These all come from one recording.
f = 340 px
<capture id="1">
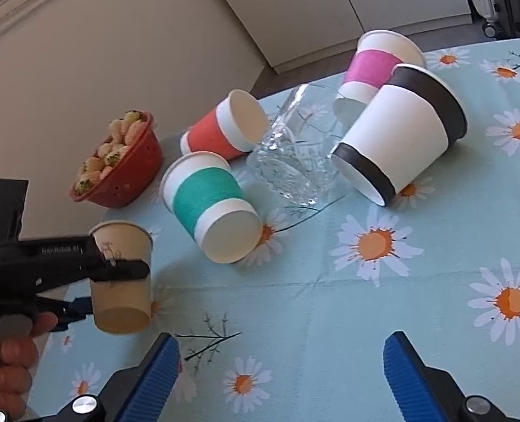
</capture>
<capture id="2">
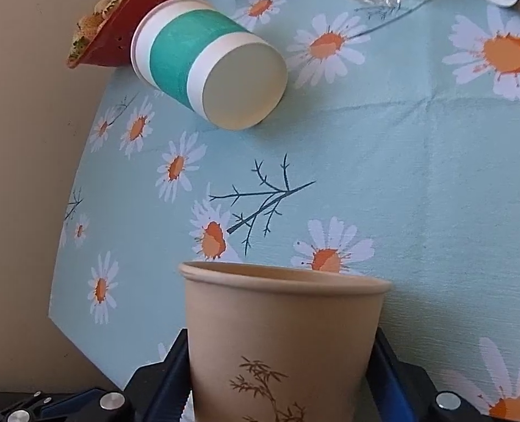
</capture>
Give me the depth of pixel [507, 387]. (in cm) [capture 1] Roughly 12.2 centimeters from the viewpoint.
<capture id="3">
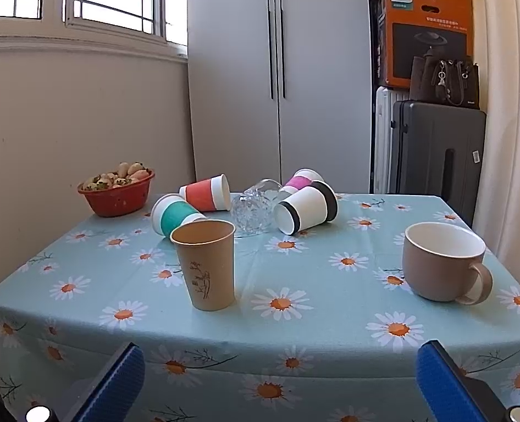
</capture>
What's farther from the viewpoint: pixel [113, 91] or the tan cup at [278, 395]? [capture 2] Pixel [113, 91] is the more distant one.
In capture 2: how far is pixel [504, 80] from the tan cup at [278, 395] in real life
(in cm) Around 15.2 centimeters.
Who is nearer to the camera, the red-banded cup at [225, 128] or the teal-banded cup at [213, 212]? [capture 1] The teal-banded cup, by the look of it.
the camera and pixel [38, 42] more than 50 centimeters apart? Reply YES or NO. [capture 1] YES.
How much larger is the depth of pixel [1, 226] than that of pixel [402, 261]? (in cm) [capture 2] The gap is 39.7 centimeters.
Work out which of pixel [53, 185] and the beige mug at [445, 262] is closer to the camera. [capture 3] Pretty sure it's the beige mug at [445, 262].
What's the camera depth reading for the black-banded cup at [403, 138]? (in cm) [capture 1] The camera is 20.9 centimeters from the black-banded cup at [403, 138].
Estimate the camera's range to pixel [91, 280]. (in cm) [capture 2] About 29.6 centimeters.
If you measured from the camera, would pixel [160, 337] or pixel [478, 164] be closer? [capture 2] The closer one is pixel [478, 164].
